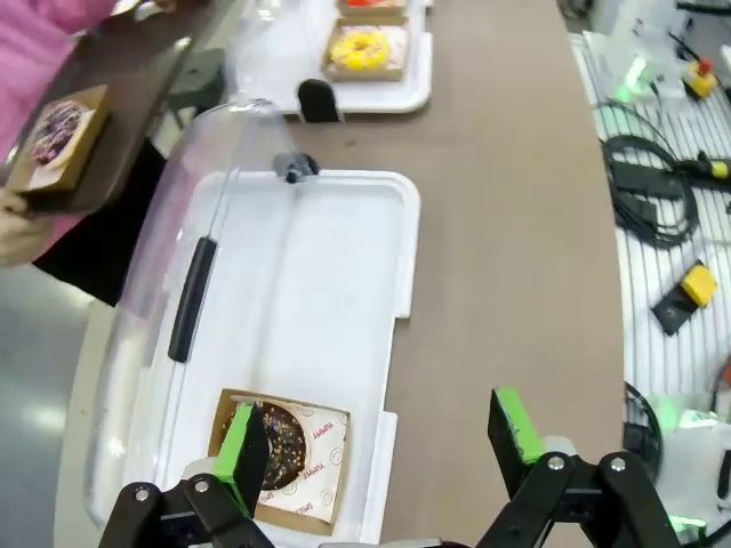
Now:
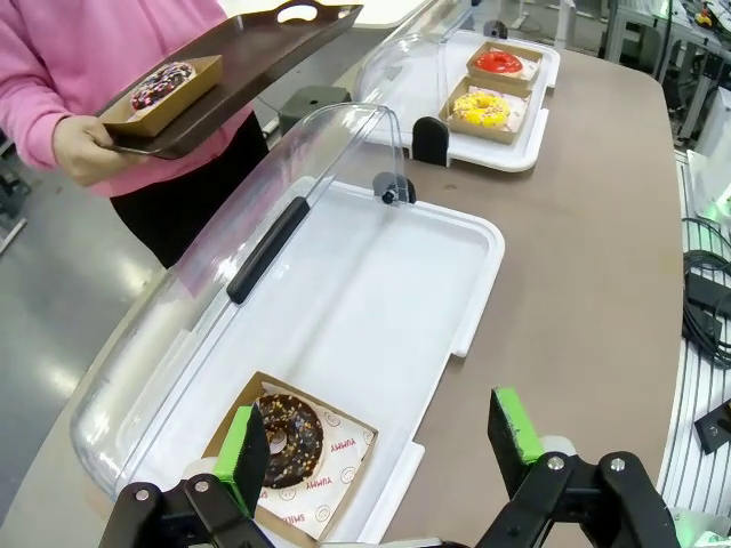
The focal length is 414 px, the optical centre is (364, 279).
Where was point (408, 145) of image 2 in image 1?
[297, 111]
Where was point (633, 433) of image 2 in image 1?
[587, 344]
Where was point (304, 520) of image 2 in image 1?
[312, 507]
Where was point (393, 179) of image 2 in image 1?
[291, 159]
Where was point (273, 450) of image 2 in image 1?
hidden
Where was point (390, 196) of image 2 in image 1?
[293, 177]
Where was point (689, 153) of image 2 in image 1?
[586, 34]
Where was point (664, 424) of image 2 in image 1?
[616, 328]
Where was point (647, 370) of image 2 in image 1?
[587, 280]
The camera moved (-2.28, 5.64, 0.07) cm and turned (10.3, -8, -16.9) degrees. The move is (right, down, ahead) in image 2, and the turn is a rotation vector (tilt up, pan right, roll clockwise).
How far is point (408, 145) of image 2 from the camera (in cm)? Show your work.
Same point in image 1: (297, 111)
Lens distortion: too large to triangulate
Estimated depth ≈ 59.6 cm
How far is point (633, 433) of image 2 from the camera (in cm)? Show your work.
Same point in image 1: (587, 344)
Lens distortion: too large to triangulate
Estimated depth ≈ 34.9 cm
